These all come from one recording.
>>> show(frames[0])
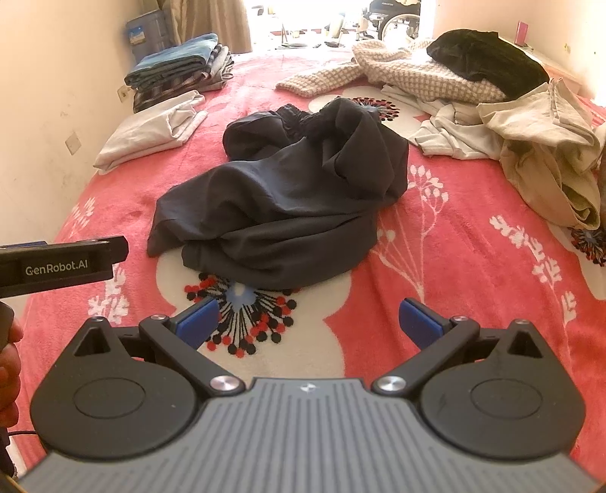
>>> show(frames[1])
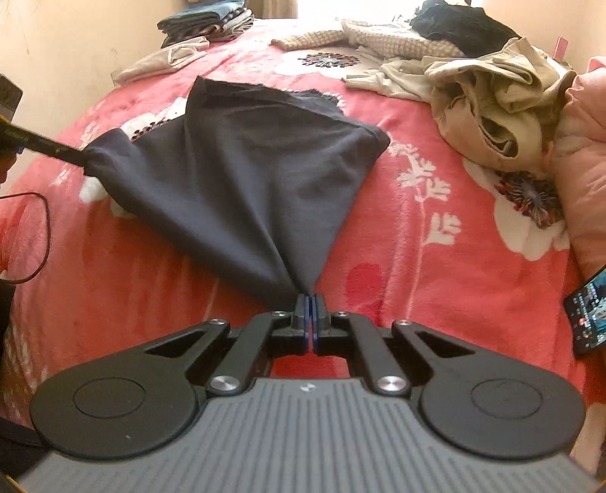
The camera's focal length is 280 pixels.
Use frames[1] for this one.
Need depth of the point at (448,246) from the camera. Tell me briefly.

The camera is 223mm from the point at (448,246).

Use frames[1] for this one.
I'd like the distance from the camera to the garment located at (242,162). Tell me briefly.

Around 211mm.

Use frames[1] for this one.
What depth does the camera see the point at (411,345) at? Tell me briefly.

About 71mm.

